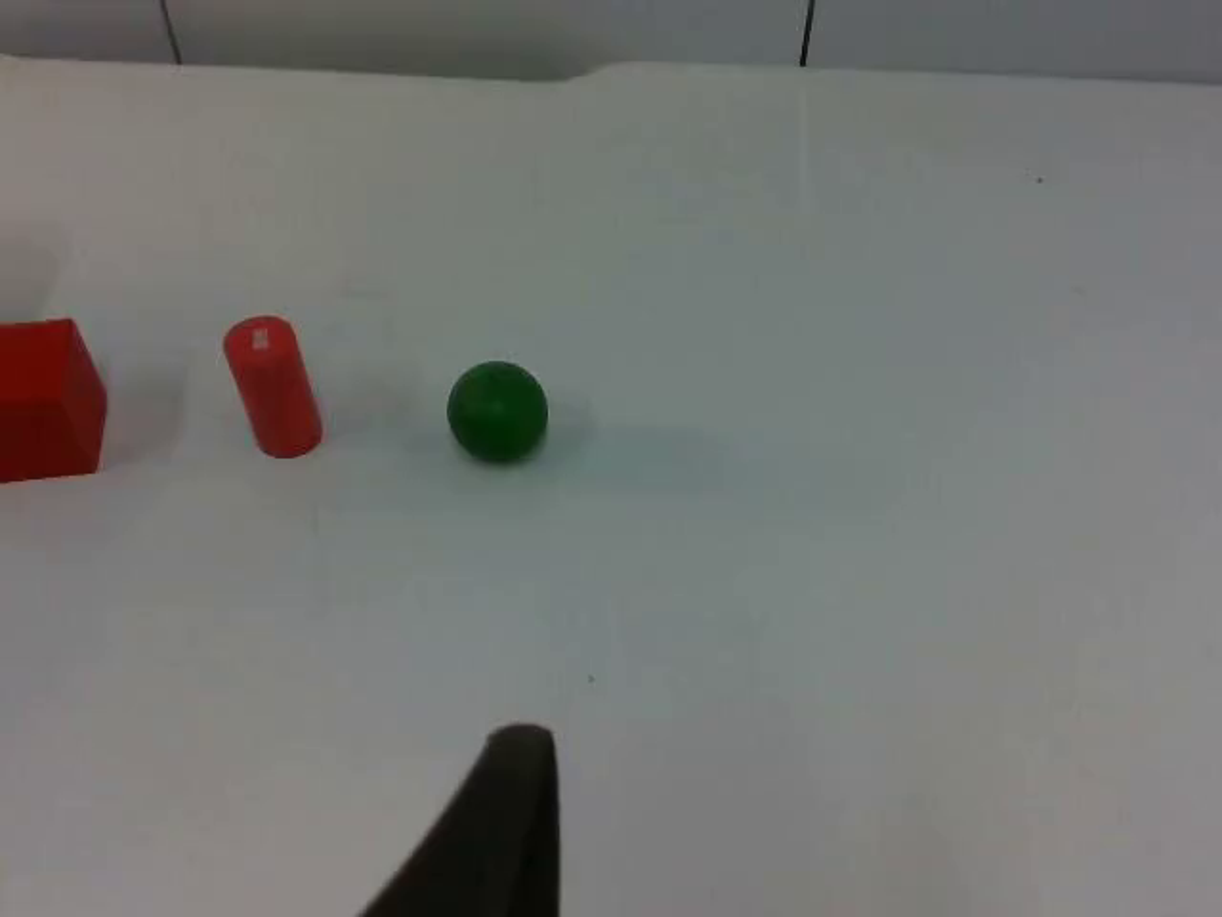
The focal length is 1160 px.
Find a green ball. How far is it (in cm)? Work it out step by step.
Location: (495, 413)
Edges: (497, 362), (497, 463)
Size in pixels = 463 - 362 = 101 px
True size: about 4.4 cm
Distance = focal length * true size / size in pixels = 1160 * 4.4 / 101 = 50.5 cm
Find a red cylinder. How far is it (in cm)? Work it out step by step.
Location: (272, 386)
Edges: (251, 317), (297, 455)
Size in pixels = sqrt((297 - 251)^2 + (455 - 317)^2) = 145 px
True size: about 6.6 cm
Distance = focal length * true size / size in pixels = 1160 * 6.6 / 145 = 52.8 cm
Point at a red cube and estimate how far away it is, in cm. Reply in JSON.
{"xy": [41, 398], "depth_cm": 47.4}
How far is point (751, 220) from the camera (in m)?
0.644
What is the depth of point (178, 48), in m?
0.767
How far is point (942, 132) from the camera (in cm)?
70.6
